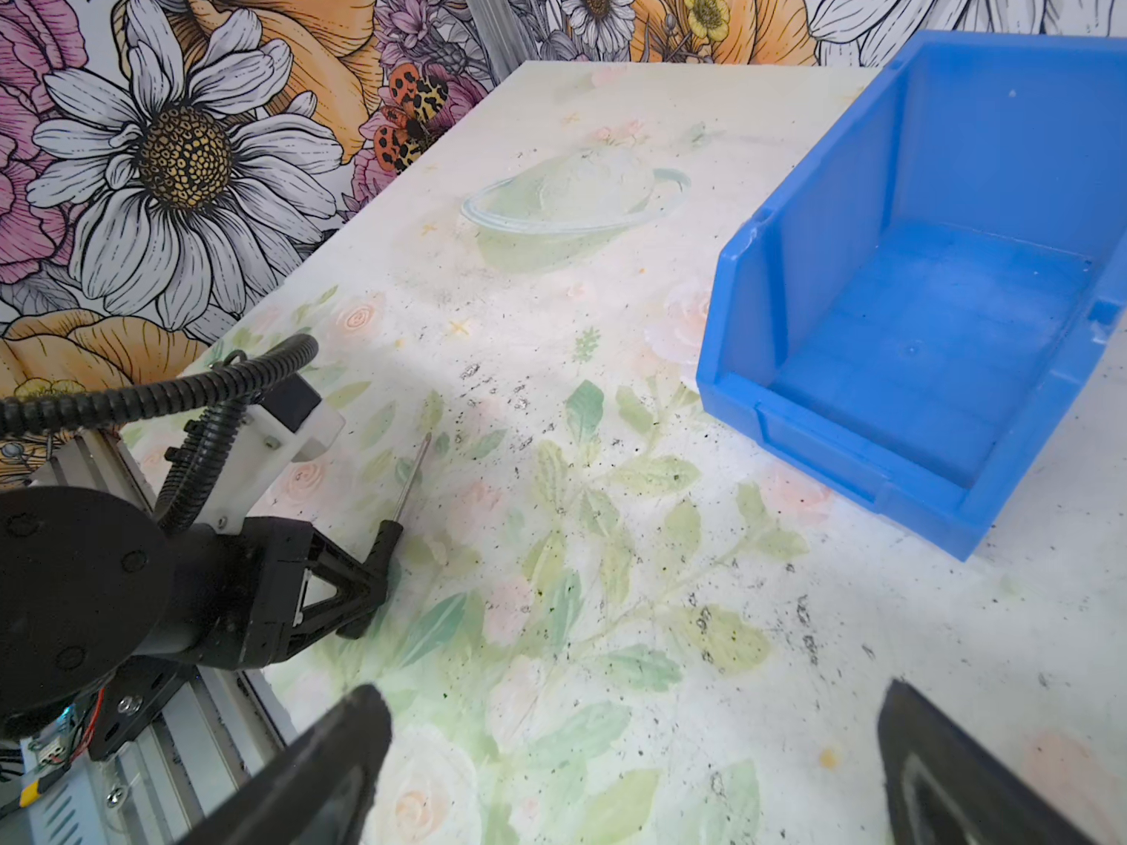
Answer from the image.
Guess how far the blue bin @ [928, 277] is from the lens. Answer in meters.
The blue bin @ [928, 277] sits about 0.341 m away.

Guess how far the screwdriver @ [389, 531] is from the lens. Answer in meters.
The screwdriver @ [389, 531] sits about 0.350 m away.

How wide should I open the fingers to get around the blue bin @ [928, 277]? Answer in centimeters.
Somewhere near 15.6 cm.

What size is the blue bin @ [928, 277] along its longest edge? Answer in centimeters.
It measures roughly 25.1 cm.

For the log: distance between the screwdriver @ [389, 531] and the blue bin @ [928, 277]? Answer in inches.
Roughly 16.1 in.

